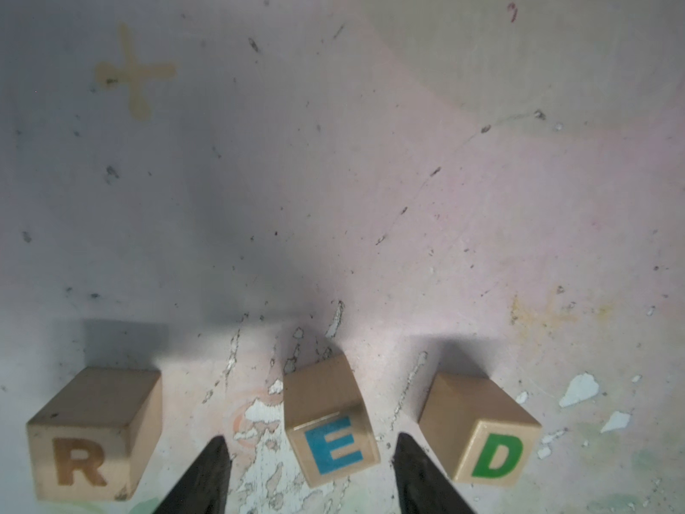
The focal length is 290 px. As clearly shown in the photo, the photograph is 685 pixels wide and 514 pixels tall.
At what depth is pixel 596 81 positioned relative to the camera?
117mm

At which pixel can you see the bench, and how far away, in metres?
(310,178), 0.103 metres

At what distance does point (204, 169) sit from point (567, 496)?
0.25m

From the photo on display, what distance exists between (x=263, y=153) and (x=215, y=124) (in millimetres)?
17

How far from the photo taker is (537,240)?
0.13 meters

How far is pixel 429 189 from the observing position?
0.371 feet

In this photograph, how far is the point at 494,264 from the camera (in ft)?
0.42

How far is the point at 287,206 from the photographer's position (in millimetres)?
103

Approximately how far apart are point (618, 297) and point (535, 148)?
8.1 cm

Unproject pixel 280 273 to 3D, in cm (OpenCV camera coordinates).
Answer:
(-2.4, 0.6, 10.8)

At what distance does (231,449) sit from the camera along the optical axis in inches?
4.76

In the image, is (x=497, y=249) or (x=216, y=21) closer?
(x=216, y=21)

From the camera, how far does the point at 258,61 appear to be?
91mm

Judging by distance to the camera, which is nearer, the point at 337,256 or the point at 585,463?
the point at 337,256

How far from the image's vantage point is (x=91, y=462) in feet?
0.27

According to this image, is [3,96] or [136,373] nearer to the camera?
[3,96]

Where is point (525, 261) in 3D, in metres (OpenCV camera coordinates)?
(0.075, 0.003, 0.130)

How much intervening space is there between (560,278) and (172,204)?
6.27 inches
